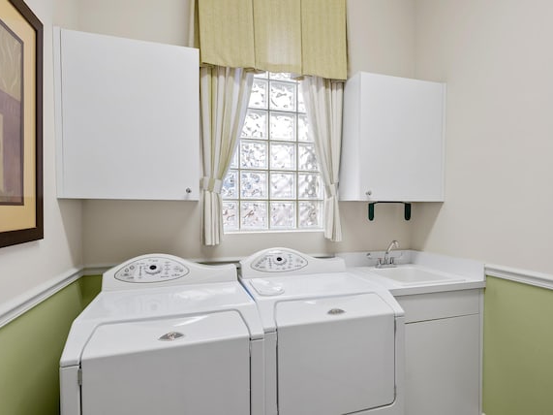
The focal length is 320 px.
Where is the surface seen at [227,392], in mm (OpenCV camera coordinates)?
(-184, 693, 1205)

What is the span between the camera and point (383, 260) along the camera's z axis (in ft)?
7.95

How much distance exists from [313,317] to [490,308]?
4.08 feet

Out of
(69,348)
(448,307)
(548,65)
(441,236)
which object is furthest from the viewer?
(441,236)

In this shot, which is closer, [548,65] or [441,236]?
[548,65]

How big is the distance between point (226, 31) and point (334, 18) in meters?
0.80

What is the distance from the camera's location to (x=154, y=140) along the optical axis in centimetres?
168

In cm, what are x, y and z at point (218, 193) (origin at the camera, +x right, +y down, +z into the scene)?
(-36, -9, 202)

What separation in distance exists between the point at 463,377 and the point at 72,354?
2067mm

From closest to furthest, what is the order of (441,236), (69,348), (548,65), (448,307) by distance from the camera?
1. (69,348)
2. (548,65)
3. (448,307)
4. (441,236)

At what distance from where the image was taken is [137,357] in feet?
3.65

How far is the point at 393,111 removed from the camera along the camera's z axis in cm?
210

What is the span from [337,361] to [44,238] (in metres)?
1.35

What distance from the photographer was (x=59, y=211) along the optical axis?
1.56 meters

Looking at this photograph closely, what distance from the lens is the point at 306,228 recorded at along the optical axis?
93.3 inches

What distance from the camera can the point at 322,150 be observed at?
2.24m

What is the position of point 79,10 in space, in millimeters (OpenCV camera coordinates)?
(-1133, -1138, 1875)

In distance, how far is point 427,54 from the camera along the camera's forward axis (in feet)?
7.80

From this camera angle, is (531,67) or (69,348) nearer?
(69,348)

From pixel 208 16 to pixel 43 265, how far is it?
1.63 m

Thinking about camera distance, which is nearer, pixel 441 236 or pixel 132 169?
pixel 132 169

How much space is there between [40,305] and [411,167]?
2160mm

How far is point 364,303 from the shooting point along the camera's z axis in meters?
1.53
